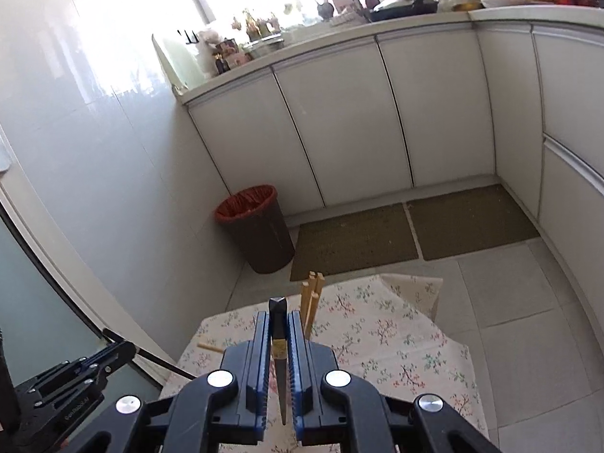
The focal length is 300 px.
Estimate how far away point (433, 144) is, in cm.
102.4
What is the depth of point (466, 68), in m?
0.787
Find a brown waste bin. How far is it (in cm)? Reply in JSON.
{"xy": [250, 216], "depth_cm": 106.1}
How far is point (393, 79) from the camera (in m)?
0.901
